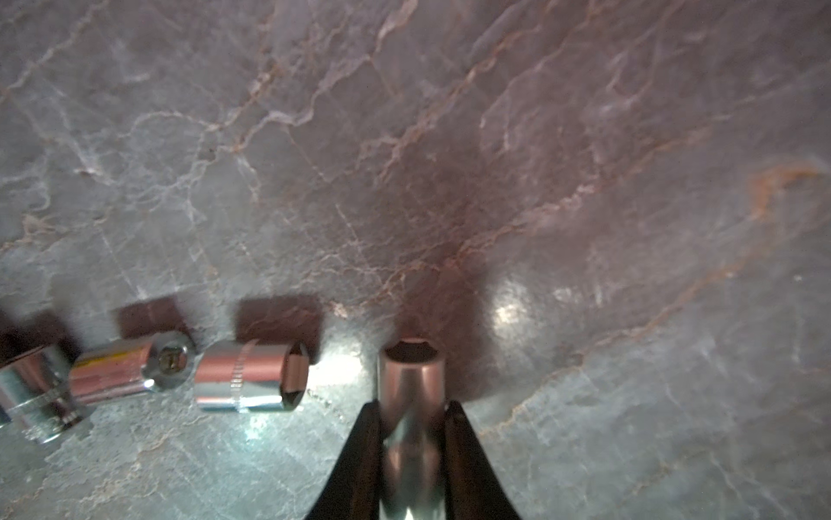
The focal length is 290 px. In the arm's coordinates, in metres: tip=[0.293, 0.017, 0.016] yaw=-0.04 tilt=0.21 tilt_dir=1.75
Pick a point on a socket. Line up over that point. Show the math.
Socket: at (411, 373)
Spot straight below the gripper: (412, 423)
Gap right in the picture ≈ 0.001 m
Gap up in the picture ≈ 0.024 m
Picture right, in the arm's axes = (cos(yaw), sin(yaw)) = (cos(-0.04), sin(-0.04)) = (0.999, -0.040)
Picture up, in the arm's axes = (-sin(yaw), cos(yaw)) = (0.040, 0.999)
Move = gap right × picture right + gap up × picture up = 0.001 × (0.999, -0.040) + 0.024 × (0.040, 0.999) = (0.002, 0.024) m
Goal = tip + move = (0.293, 0.017) + (0.002, 0.024) = (0.295, 0.041) m
Length of the move = √(0.002² + 0.024²) = 0.024 m
Already lined up (within 0.02 m)? 0.024 ≥ 0.02, so no
